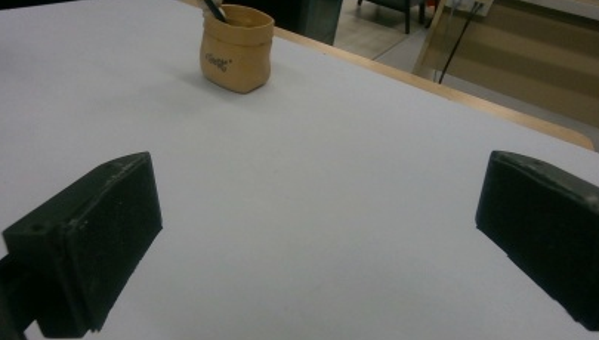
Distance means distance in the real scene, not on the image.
point (386, 24) to point (587, 25) straight line: 244.1 cm.
point (327, 263) to point (454, 30) straight line: 153.4 cm.
point (491, 49) to point (113, 314) straight line: 161.0 cm.
greater camera distance (point (327, 263), point (587, 25)): Point (587, 25).
farther item, point (113, 314) vs point (386, 24): Point (386, 24).
point (454, 30) depth from viewpoint: 142.1 cm.
camera-to-point (209, 218) distance: 23.4 cm.
